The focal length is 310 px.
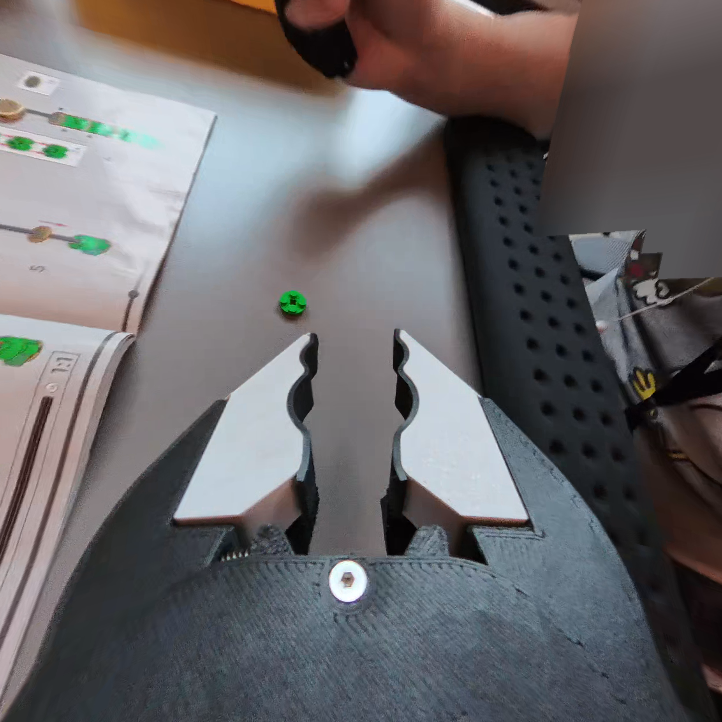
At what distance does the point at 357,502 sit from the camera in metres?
0.160

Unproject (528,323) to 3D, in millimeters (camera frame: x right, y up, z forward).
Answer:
(111, 24, 209)

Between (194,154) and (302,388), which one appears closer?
(302,388)

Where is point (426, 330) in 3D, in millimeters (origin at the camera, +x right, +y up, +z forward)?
(44, 20, 214)

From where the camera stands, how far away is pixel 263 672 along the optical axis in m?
0.041

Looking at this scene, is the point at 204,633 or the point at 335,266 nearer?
the point at 204,633

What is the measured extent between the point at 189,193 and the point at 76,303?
0.101 meters

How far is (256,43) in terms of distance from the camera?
0.965 feet

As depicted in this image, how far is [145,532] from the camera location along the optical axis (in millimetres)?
60

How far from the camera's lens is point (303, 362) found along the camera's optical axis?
0.370 feet

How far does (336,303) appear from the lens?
0.204 meters

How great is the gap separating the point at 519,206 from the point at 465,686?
30.2 centimetres

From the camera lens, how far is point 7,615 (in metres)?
0.114

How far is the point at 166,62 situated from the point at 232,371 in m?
0.274

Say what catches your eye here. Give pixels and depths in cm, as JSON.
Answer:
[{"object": "booklet", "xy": [76, 215], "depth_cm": 18.2}, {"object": "table", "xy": [347, 159], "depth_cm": 26.2}, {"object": "stud", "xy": [293, 301], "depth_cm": 19.4}]

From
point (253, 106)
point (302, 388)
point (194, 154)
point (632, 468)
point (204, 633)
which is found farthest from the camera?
point (253, 106)

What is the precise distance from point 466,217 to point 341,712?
0.903ft

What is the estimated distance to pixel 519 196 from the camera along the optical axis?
0.264 meters
